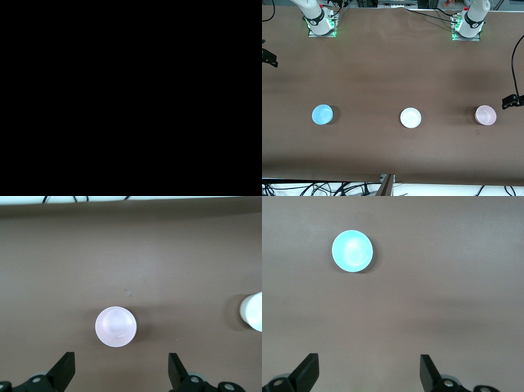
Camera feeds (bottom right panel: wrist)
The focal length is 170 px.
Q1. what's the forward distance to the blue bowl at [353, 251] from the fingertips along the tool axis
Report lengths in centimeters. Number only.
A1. 40.0

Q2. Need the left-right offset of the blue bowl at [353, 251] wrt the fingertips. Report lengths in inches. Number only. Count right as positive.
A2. -3.1

